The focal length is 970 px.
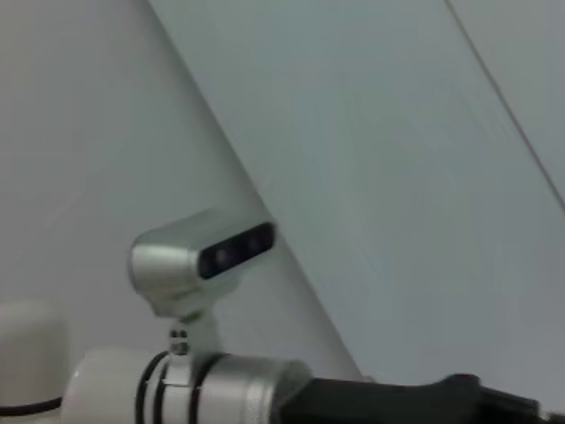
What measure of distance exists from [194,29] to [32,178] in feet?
0.75

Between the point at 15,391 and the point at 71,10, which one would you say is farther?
the point at 71,10

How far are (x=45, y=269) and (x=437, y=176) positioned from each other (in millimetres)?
418

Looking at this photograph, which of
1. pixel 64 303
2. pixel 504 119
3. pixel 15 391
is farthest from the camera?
pixel 64 303

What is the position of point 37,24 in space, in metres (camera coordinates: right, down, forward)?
(-0.260, -0.200, 1.032)

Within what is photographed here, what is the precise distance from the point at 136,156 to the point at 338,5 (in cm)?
32.4

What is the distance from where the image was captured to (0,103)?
1006 mm

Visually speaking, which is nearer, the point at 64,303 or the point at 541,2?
the point at 541,2

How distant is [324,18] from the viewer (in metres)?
0.87

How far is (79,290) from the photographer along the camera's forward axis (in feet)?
3.33

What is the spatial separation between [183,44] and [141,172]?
14.8 cm

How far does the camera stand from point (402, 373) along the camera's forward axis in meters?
1.05

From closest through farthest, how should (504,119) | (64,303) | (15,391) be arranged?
1. (15,391)
2. (504,119)
3. (64,303)

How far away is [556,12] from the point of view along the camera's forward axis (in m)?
0.69

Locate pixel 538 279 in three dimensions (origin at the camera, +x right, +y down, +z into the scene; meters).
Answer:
(0.218, 0.057, 0.826)

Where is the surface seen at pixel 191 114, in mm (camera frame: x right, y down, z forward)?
(-104, -111, 1101)

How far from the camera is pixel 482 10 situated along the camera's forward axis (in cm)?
73.5

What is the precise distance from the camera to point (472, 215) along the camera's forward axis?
845mm

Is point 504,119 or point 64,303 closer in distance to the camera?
point 504,119

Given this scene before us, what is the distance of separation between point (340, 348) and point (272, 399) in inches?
23.79

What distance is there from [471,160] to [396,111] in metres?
0.08

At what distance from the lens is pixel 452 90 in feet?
2.60

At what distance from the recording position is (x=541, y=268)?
81.7 centimetres
